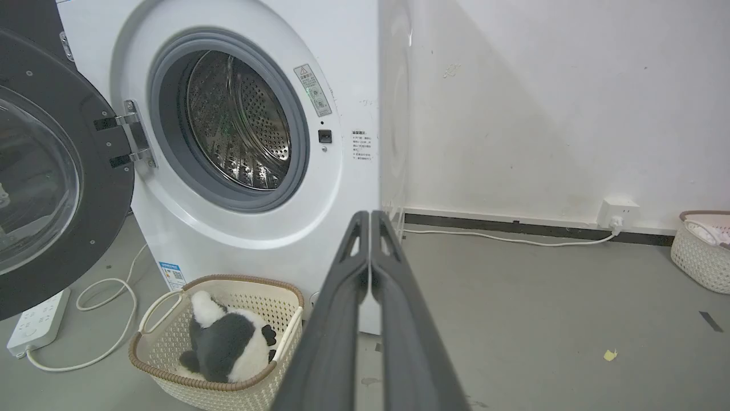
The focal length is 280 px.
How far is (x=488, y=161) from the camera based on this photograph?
36.10 inches

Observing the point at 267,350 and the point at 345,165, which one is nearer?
the point at 345,165

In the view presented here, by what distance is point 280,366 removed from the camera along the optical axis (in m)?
0.475

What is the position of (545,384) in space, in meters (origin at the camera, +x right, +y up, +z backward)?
(0.373, -0.370, -0.548)

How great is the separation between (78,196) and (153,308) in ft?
0.823

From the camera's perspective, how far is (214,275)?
0.652m

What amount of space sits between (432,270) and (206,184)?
2.173 feet

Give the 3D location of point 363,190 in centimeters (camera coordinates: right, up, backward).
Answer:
(0.3, 1.9, -47.4)

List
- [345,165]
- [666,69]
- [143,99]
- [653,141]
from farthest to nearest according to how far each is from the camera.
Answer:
[653,141] → [666,69] → [143,99] → [345,165]

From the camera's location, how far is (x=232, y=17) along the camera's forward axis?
0.423 meters

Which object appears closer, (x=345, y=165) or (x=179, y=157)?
(x=345, y=165)

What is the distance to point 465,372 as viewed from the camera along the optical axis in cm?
57.7

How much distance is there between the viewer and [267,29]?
41.6 cm

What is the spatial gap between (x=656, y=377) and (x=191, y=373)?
3.183 ft

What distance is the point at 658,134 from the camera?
0.762 m

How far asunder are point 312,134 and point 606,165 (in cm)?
90.9

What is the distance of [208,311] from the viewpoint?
1.923ft

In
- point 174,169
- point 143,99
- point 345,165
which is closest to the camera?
point 345,165

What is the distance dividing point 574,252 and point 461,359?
591 millimetres

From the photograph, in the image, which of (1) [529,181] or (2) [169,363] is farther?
(1) [529,181]

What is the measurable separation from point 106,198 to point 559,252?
1209 mm

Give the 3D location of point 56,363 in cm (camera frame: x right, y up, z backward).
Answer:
(-73.0, -38.8, -62.7)

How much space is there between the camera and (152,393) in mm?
566
